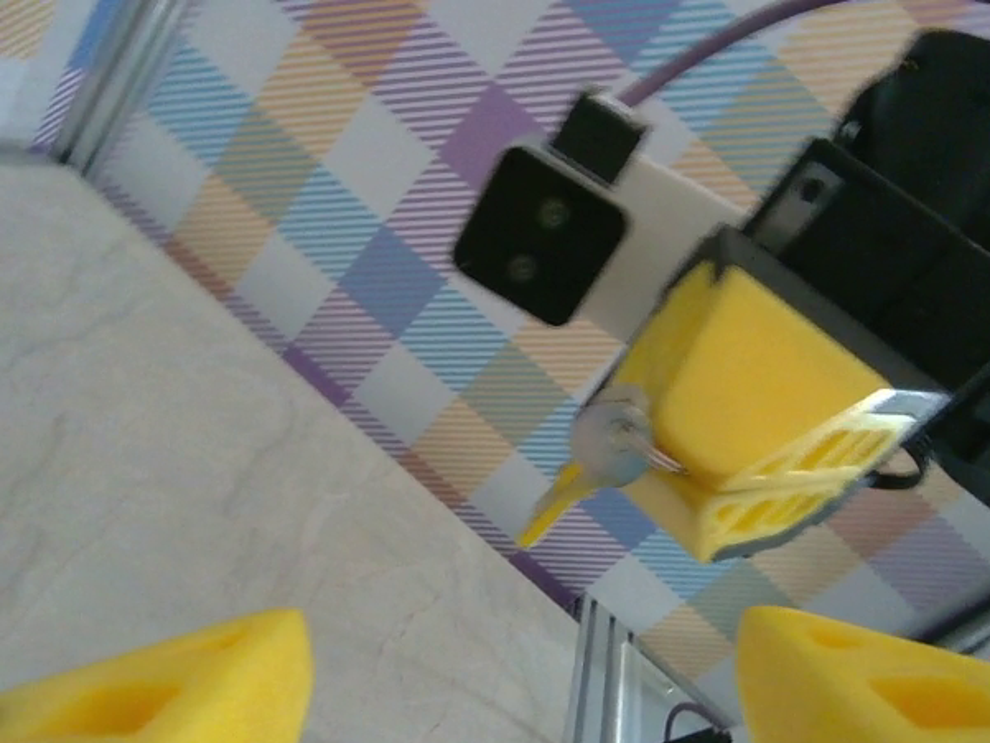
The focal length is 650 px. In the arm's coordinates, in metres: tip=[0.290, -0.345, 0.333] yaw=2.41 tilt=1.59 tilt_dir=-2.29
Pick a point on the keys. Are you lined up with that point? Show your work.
Keys: at (608, 447)
Going straight down, the gripper lands: below the image
Offset right in the image: about -0.002 m
Offset up in the image: about 0.023 m
Image right, in the arm's axes = (cos(yaw), sin(yaw)) = (cos(2.41), sin(2.41)) = (-0.744, 0.668)
Image up, in the arm's axes = (-sin(yaw), cos(yaw)) = (-0.668, -0.744)
Move = offset right * image right + offset up * image up = -0.002 * (-0.744, 0.668) + 0.023 * (-0.668, -0.744) = (-0.014, -0.018) m
New position = tip + move = (0.290, -0.345) + (-0.014, -0.018) = (0.276, -0.363) m
Distance to move = sqrt((-0.014)^2 + (-0.018)^2) = 0.023 m
Lined up (within 0.02 m)? 0.023 >= 0.02, so no
